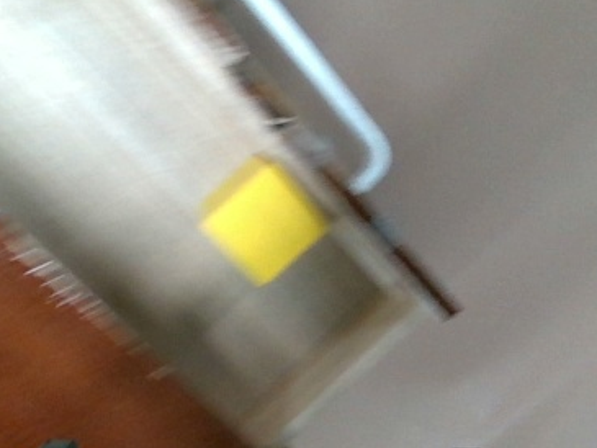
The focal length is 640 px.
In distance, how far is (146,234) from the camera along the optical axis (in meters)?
0.377

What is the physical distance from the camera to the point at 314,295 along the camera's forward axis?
1.352 ft

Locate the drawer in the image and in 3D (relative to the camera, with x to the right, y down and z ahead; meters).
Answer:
(59, 108), at (-0.132, -0.063, 0.349)

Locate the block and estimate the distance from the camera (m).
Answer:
[262, 219], 0.350 m

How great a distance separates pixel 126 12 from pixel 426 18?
25.1 centimetres

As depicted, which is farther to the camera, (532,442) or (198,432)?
(532,442)

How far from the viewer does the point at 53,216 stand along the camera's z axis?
36.2 cm

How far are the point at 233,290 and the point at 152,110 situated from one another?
120 millimetres

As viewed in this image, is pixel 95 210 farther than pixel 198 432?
Yes

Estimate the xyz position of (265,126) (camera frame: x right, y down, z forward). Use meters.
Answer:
(-0.017, -0.050, 0.329)

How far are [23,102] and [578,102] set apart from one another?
439 millimetres

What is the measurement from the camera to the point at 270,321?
1.344 feet

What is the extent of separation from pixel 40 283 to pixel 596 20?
0.480m

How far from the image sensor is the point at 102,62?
1.148ft

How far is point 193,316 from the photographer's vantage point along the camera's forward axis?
0.397 meters

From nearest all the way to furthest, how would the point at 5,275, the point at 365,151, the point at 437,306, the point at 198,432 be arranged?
the point at 5,275 → the point at 198,432 → the point at 437,306 → the point at 365,151

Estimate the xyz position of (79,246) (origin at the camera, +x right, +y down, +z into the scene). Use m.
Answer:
(-0.130, 0.013, 0.370)

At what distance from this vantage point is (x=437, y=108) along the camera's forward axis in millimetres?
523

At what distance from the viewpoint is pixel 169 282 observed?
15.25 inches
